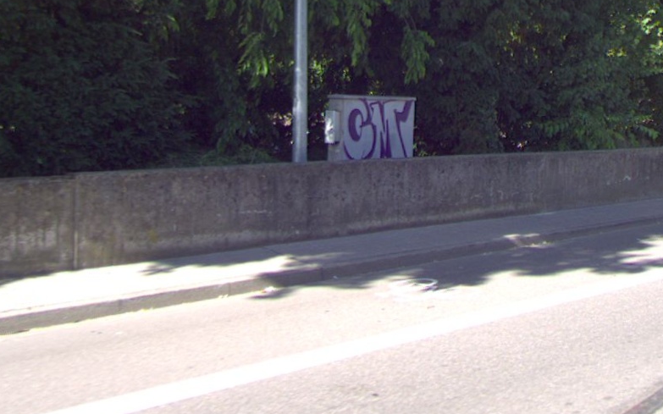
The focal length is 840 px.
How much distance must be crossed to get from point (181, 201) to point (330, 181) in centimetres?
182

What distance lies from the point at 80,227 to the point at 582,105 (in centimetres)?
825

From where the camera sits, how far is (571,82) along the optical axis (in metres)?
13.2

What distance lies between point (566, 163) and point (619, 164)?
1.39 meters

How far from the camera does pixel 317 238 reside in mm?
8835

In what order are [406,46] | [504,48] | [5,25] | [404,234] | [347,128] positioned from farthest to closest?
[504,48] → [406,46] → [347,128] → [404,234] → [5,25]

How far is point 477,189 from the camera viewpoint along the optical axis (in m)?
10.6

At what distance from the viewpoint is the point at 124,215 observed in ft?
24.6

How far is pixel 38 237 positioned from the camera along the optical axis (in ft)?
23.1

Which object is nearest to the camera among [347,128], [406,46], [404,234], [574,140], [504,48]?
[404,234]

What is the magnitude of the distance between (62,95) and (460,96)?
5764 mm

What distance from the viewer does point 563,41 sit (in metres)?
13.8

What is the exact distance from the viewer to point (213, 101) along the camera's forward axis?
10.4 metres

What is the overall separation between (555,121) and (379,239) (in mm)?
5553

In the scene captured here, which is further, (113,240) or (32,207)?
(113,240)

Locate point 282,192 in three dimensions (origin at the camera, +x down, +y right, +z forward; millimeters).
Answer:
(-142, -498, 8597)

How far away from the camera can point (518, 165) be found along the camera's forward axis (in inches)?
437

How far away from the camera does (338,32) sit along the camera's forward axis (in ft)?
36.3

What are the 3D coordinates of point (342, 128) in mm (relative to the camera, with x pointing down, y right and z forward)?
(-952, 142, 10502)

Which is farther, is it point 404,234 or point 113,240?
point 404,234

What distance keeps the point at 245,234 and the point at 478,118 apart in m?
5.01

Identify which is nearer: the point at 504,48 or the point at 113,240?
the point at 113,240

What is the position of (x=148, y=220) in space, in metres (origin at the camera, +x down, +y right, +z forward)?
(0.11, -1.65, 7.65)
